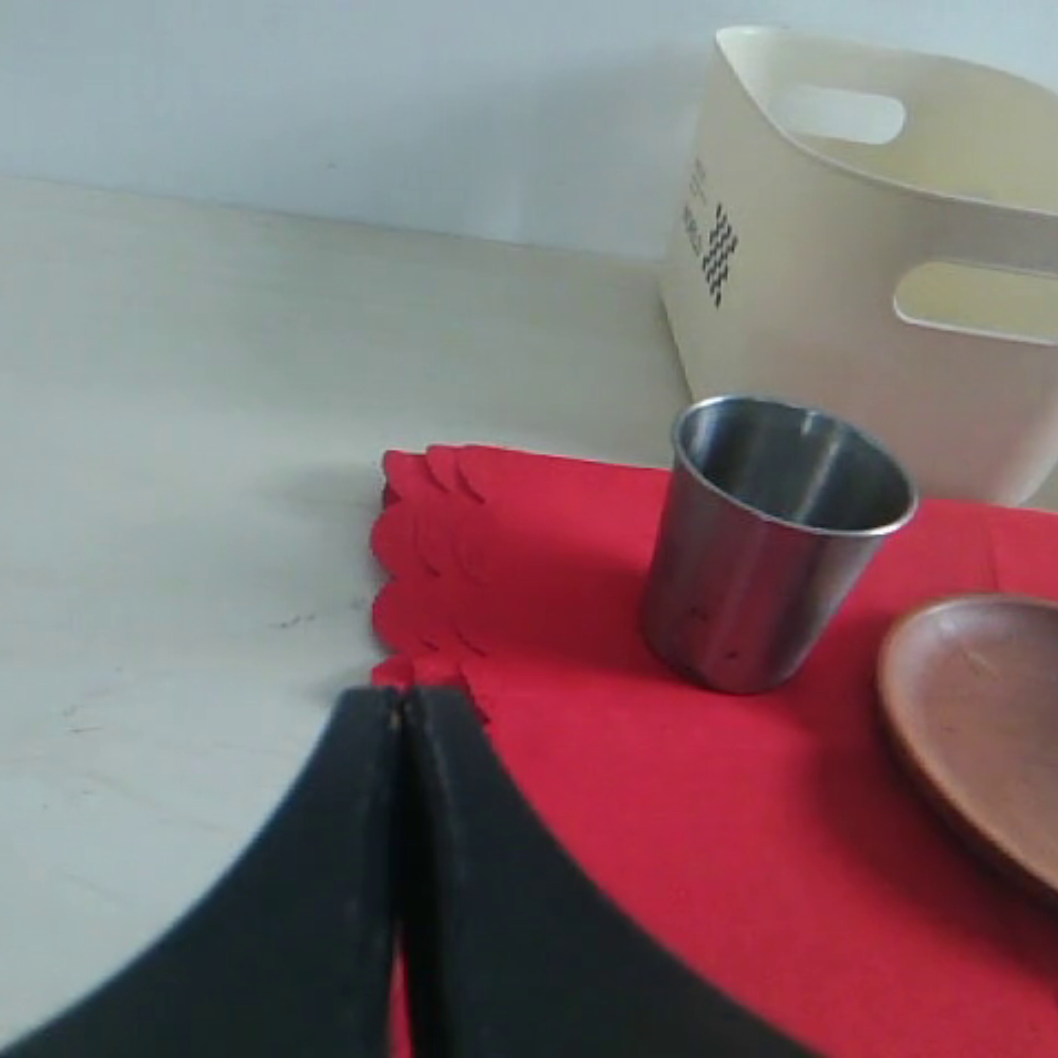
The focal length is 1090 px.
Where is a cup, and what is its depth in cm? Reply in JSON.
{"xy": [786, 497], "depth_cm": 36.9}
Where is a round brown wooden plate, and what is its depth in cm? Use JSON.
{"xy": [997, 682], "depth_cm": 37.4}
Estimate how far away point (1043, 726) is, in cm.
36.2
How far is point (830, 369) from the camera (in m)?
0.438
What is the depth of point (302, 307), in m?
0.564
